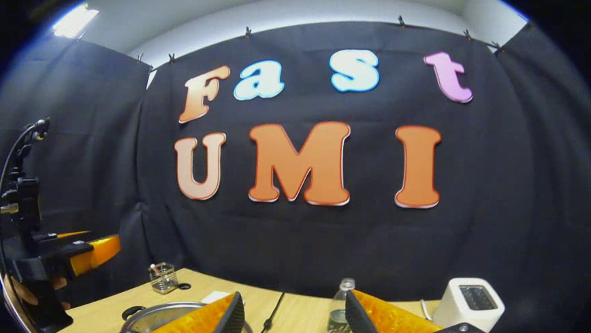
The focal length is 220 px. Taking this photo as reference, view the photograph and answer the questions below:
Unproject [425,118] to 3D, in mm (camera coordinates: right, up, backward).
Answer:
(444, 206, -647)

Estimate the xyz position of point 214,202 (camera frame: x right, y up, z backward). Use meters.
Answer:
(-0.300, -0.144, -0.758)

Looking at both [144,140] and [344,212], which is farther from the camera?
[144,140]

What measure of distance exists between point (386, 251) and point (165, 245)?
0.93 m

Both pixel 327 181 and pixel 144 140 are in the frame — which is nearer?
pixel 327 181

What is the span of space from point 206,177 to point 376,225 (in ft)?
2.10

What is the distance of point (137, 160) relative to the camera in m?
0.89

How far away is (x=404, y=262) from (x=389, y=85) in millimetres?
707

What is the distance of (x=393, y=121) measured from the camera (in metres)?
0.67

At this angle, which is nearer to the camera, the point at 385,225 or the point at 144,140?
the point at 385,225

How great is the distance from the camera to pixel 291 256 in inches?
28.06

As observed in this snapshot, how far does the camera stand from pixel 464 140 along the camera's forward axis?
0.61 metres

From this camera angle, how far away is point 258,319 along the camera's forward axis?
455 millimetres

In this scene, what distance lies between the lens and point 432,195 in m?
0.63

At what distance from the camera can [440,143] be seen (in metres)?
0.63

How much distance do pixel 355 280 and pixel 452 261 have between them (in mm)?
393

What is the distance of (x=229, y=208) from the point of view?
0.75 metres
